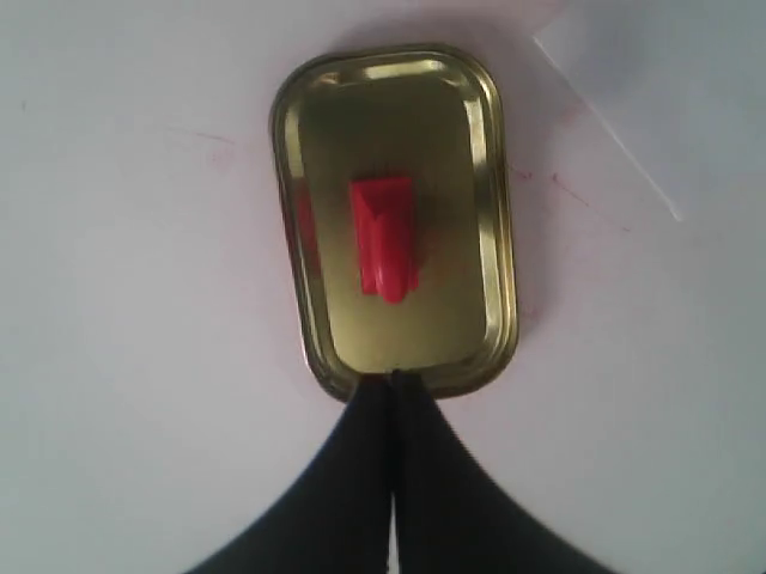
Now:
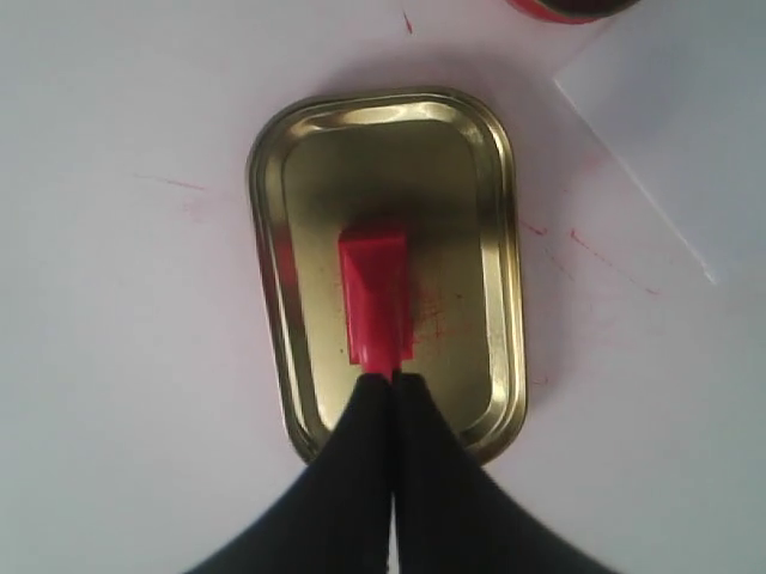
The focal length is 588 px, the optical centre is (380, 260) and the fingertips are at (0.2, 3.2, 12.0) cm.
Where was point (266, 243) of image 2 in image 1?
[286, 188]
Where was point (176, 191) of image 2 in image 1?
[203, 144]
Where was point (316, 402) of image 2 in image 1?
[332, 337]
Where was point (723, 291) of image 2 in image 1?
[688, 228]
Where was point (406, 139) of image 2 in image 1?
[408, 94]
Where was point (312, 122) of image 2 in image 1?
[327, 78]
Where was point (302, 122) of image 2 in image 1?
[318, 78]
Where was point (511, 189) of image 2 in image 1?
[500, 137]
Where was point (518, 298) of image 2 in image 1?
[508, 238]
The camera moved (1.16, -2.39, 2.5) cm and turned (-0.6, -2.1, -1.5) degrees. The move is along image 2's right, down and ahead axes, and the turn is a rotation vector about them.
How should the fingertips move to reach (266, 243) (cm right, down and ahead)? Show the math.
In image 1: (286, 188)
Lens distortion: small
With the camera's turn undone = (286, 188) rotated by (0.6, 2.1, 1.5) degrees = (310, 180)
Shift in y = 180 - 243 = -63 px
Pixels from centre = 180 - 260 = -80 px
Depth = (focal length * move down - pixels from centre * move ahead) / shift = (588 * (-2.39) - (-80) * 2.5) / (-63) = (-1405.32 - (-200)) / (-63) = -1205.32 / (-63) = 19.1 cm
Right of the camera = (x - centre x) * depth / focal length = (266 - 380) * 19.1 / 588 = -3.7 cm
Down from the camera = (y - centre y) * depth / focal length = (243 - 260) * 19.1 / 588 = -0.6 cm
From the fingertips = (right, down, depth) - fingertips = (-3.7, -0.6, 19.1) - (0.2, 3.2, 12.0) = (-3.9, -3.8, 7.1) cm
Between the fingers? no
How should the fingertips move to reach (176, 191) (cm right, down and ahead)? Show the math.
In image 1: (203, 144)
Lens distortion: small
With the camera's turn undone = (203, 144) rotated by (0.6, 2.1, 1.5) degrees = (229, 135)
Shift in y = 135 - 191 = -56 px
Pixels from centre = 135 - 260 = -125 px
Depth = (focal length * move down - pixels from centre * move ahead) / shift = (588 * (-2.39) - (-125) * 2.5) / (-56) = (-1405.32 - (-312.5)) / (-56) = -1092.82 / (-56) = 19.5 cm
Right of the camera = (x - centre x) * depth / focal length = (176 - 380) * 19.5 / 588 = -6.8 cm
Down from the camera = (y - centre y) * depth / focal length = (191 - 260) * 19.5 / 588 = -2.3 cm
From the fingertips = (right, down, depth) - fingertips = (-6.8, -2.3, 19.5) - (0.2, 3.2, 12.0) = (-7.0, -5.5, 7.5) cm
Between the fingers? no
